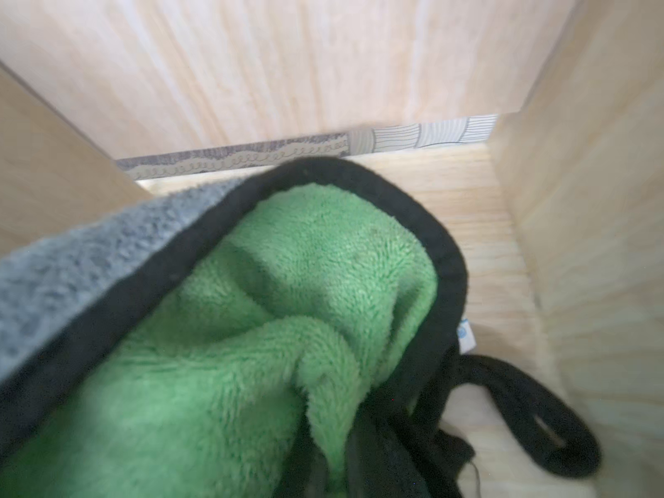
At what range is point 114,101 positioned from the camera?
0.111 metres

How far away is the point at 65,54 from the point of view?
9.2 cm

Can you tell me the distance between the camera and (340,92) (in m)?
0.109

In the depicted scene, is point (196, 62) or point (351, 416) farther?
point (196, 62)

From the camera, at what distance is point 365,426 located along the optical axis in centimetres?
7.4

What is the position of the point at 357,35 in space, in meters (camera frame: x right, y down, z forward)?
(0.008, -0.064, 0.089)

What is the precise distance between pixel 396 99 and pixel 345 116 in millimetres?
22

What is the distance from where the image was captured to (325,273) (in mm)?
81

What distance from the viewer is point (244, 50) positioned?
9.4cm

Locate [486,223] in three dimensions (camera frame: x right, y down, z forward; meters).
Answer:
(0.076, -0.012, 0.137)

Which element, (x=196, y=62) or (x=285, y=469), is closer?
(x=285, y=469)

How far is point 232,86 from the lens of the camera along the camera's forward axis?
106 mm

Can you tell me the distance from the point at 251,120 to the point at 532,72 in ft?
0.363

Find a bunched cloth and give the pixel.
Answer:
(282, 279)

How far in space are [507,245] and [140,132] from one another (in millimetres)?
176

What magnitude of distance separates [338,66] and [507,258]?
0.105 meters

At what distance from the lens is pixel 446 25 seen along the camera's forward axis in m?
0.085
